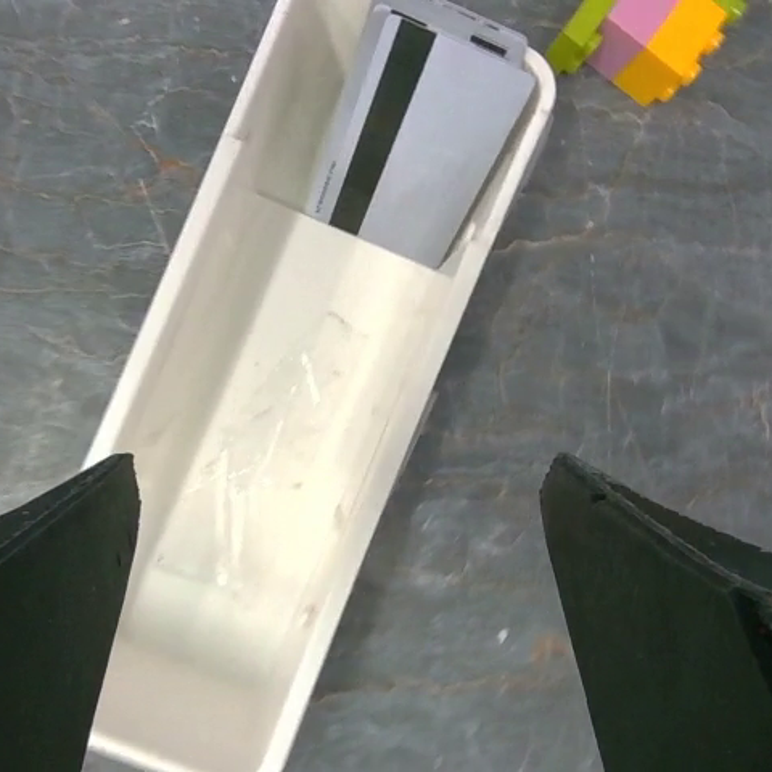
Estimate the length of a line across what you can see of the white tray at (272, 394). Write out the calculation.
True span ≈ 9.6 cm
Edges: (141, 329), (412, 442)
Span in the image = sqrt((412 - 141)^2 + (442 - 329)^2) = 294 px
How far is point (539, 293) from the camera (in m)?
0.298
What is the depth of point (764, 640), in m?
0.070
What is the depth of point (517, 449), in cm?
29.7
